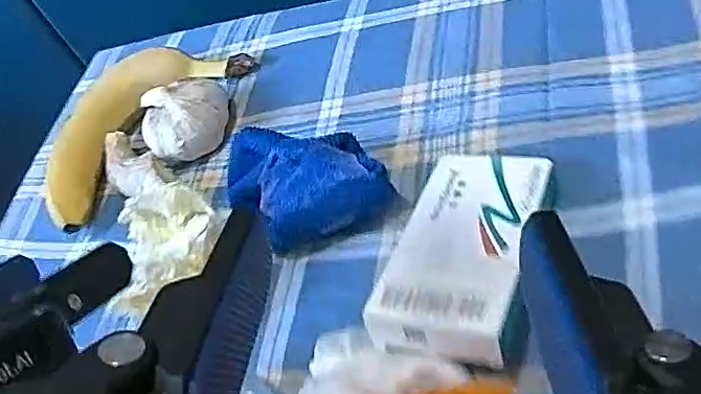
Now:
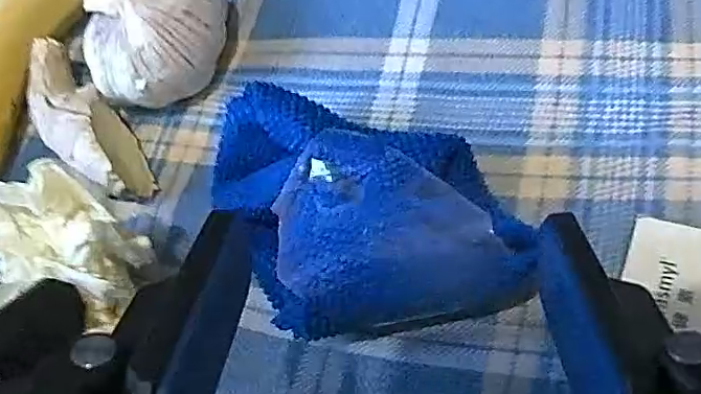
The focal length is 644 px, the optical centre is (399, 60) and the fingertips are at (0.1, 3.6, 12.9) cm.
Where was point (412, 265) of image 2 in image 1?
[327, 193]
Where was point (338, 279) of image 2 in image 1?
[291, 210]
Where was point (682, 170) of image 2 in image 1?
[479, 136]
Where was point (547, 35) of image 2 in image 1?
[407, 83]
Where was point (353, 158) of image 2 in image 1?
[298, 150]
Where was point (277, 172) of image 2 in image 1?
[259, 166]
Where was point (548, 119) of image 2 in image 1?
[407, 126]
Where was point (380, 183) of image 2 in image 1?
[311, 158]
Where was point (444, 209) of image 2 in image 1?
[343, 163]
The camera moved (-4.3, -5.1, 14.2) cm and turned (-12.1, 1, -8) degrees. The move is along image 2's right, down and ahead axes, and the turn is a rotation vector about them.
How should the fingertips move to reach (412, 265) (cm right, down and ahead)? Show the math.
Same point in image 1: (327, 193)
Lens distortion: small
With the camera's turn undone = (327, 193) rotated by (12.1, -1, 8) degrees = (309, 44)
Disparity in y = 44 − 265 = -221 px
Pixels from centre = 44 − 60 = -16 px
Depth = (focal length × move down − pixels from centre × move ahead) ÷ disparity = (644 × (-5.1) − (-16) × 14.2) ÷ (-221) = (-3284.4 − (-227.2)) ÷ (-221) = -3057.2 ÷ (-221) = 13.8 cm
Right of the camera ≈ 0.3 cm
Down from the camera ≈ 4.6 cm
From the fingertips = (right, down, depth) − fingertips = (0.3, 4.6, 13.8) − (0.1, 3.6, 12.9) = (0.2, 1.0, 0.9) cm
Between the fingers? maybe
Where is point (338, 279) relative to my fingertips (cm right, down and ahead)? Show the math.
Same point in image 1: (291, 210)
Lens distortion: small
With the camera's turn undone = (291, 210) rotated by (12.1, -1, 8) degrees = (272, 55)
Disparity in y = 55 − 279 = -224 px
Pixels from centre = 55 − 60 = -5 px
Depth = (focal length × move down − pixels from centre × move ahead) ÷ disparity = (644 × (-5.1) − (-5) × 14.2) ÷ (-224) = (-3284.4 − (-71)) ÷ (-224) = -3213.4 ÷ (-224) = 14.3 cm
Right of the camera ≈ -1.4 cm
Down from the camera ≈ 5.1 cm
From the fingertips = (right, down, depth) − fingertips = (-1.4, 5.1, 14.3) − (0.1, 3.6, 12.9) = (-1.5, 1.5, 1.4) cm
Between the fingers? maybe
